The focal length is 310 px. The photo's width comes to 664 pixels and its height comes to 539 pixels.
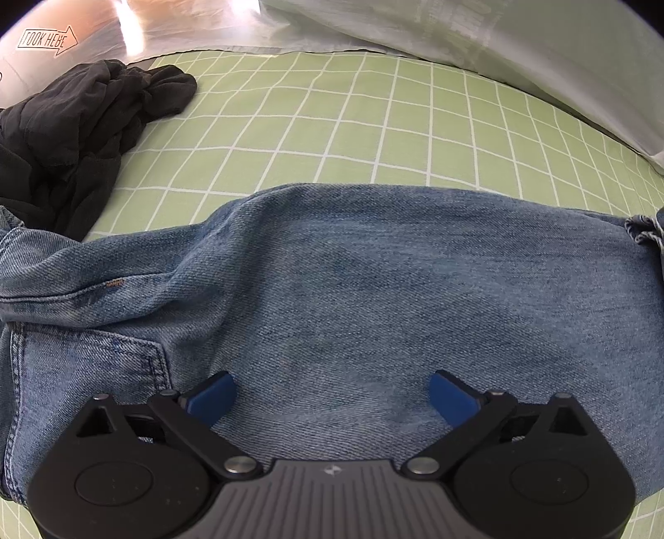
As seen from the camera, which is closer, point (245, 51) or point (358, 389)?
point (358, 389)

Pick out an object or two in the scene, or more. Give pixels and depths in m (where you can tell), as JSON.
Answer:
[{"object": "jeans", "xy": [353, 299], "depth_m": 0.155}, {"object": "dark crumpled garment", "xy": [79, 120]}, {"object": "green checked sheet", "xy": [332, 124], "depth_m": 0.227}]

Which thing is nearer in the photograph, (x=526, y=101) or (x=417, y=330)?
(x=417, y=330)

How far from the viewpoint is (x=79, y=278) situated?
0.378ft

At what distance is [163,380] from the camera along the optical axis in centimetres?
13.3

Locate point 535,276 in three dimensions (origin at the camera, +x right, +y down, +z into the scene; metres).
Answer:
(0.129, -0.010, 0.159)

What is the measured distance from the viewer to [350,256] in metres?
0.160

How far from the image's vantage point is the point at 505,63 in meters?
0.225

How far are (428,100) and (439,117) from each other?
28mm

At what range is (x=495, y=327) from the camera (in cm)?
14.0

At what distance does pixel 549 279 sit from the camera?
0.156 m

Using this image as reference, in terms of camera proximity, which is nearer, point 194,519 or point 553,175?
point 194,519

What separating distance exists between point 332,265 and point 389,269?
3.0 cm

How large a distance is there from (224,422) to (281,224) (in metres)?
0.109

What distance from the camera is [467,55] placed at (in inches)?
9.53

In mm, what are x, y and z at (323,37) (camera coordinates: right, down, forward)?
(-4, -302, 271)

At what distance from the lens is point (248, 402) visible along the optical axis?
0.138 metres

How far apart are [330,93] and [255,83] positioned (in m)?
0.085
